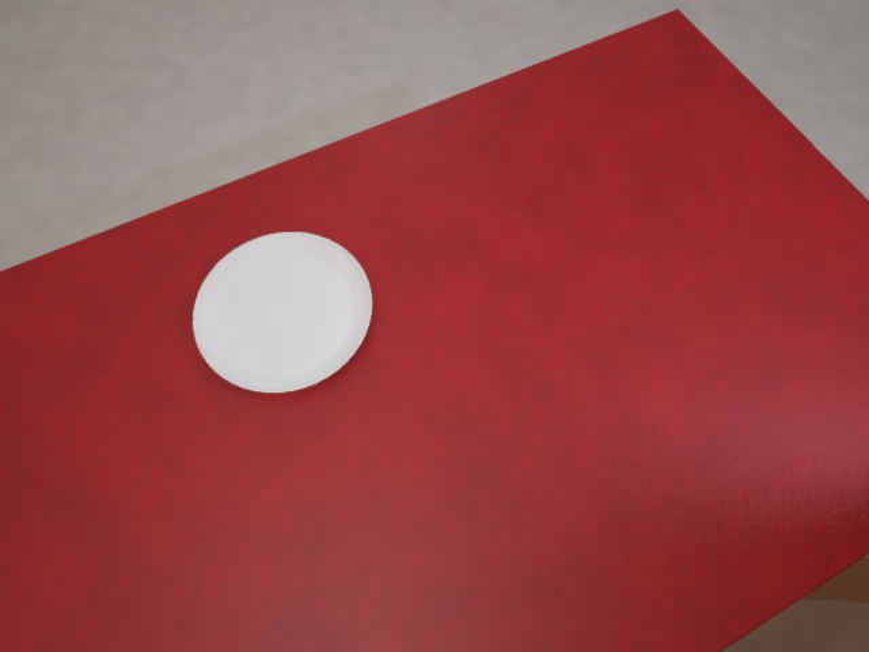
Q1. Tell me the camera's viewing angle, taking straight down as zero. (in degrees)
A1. 24°

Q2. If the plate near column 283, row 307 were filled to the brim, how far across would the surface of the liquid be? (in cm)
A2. 17 cm

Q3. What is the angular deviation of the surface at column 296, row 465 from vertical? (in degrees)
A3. 90°

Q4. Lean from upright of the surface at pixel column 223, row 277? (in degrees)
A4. 60°

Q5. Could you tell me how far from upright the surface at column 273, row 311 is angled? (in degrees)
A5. 90°

